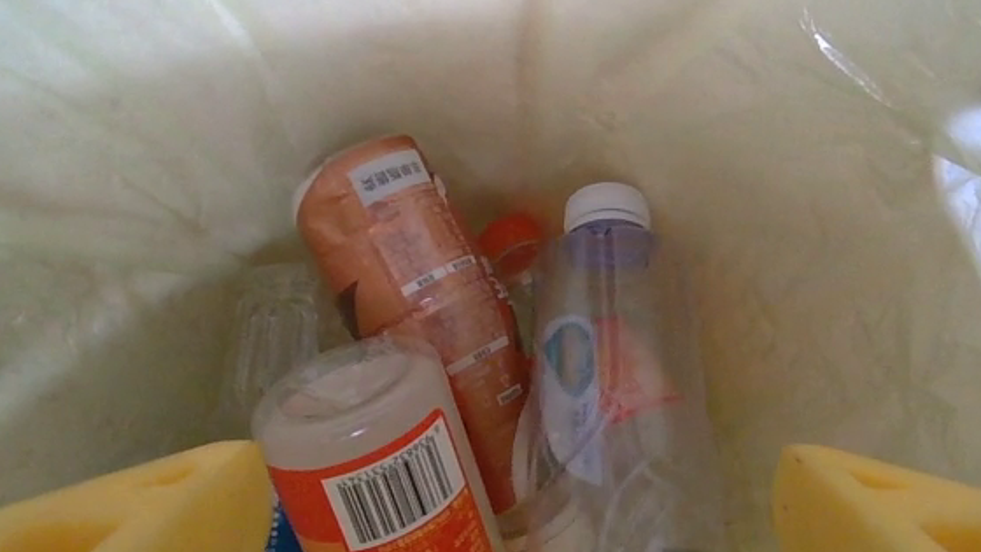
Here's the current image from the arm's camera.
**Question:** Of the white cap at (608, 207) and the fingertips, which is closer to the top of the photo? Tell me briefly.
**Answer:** The white cap at (608, 207) is nearer the top of the photo than the fingertips.

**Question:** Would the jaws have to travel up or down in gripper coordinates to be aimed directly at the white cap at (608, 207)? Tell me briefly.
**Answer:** Go down.

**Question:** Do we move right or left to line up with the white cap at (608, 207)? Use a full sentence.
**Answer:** Horizontally, the white cap at (608, 207) is offset from the gripper to the right.

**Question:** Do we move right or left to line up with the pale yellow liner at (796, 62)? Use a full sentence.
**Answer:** Horizontally, the pale yellow liner at (796, 62) is offset from the gripper to the right.

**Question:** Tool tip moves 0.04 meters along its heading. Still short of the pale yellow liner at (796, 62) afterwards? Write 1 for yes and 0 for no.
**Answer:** 1

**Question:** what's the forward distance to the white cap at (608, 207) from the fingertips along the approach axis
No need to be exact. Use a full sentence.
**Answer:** Counting only the direction the gripper points, the white cap at (608, 207) is ahead of the jaw tips by 15 centimeters.

